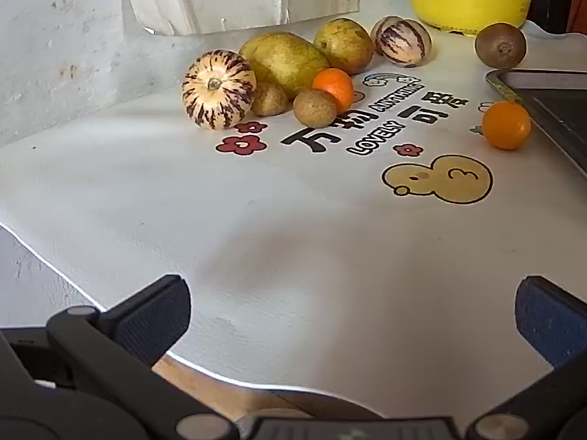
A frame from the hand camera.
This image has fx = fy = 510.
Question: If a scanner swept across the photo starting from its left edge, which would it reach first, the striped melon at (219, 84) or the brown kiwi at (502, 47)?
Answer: the striped melon

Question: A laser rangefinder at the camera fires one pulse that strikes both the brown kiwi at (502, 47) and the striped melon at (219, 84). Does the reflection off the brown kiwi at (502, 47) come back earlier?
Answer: no

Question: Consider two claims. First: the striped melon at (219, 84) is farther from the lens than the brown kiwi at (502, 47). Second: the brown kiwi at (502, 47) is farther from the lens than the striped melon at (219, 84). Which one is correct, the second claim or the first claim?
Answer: the second claim

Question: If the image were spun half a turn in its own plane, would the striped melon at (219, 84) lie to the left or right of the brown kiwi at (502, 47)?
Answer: right

